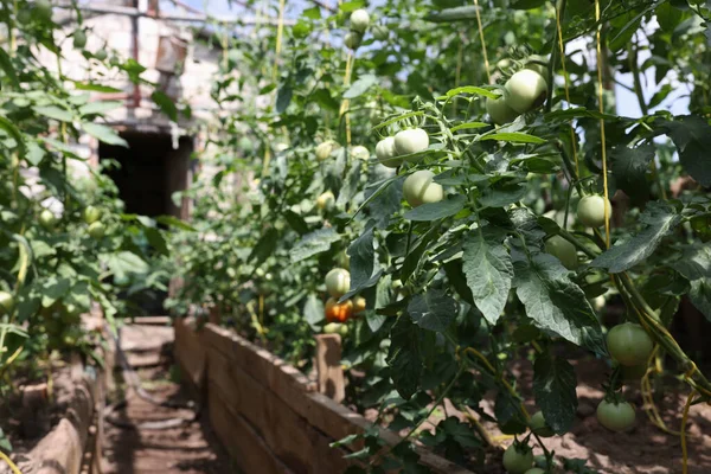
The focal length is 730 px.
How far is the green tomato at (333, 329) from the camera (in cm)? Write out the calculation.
Opposite edges: (323, 326), (348, 330)
Actual size ≈ 7.4 cm
Size in the image = √((348 - 323)² + (330 - 326)²) = 25 px
Distance from the camera = focal length · actual size / size in the image = 730 · 7.4 / 25 = 216.1 cm
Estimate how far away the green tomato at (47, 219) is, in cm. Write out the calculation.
Opposite edges: (47, 208), (47, 228)
Actual size ≈ 5.8 cm
Size in the image = 228 - 208 = 20 px
Distance from the camera = focal length · actual size / size in the image = 730 · 5.8 / 20 = 211.7 cm
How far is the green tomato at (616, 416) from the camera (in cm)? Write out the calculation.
Opposite edges: (596, 416), (635, 416)
Actual size ≈ 5.8 cm
Size in the image = 635 - 596 = 39 px
Distance from the camera = focal length · actual size / size in the image = 730 · 5.8 / 39 = 108.6 cm
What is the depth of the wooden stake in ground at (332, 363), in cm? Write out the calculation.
Opposite edges: (327, 333), (332, 399)
Actual size ≈ 18.4 cm
Size in the image = √((332 - 327)² + (399 - 333)²) = 66 px
Distance from the camera = focal length · actual size / size in the image = 730 · 18.4 / 66 = 203.5 cm
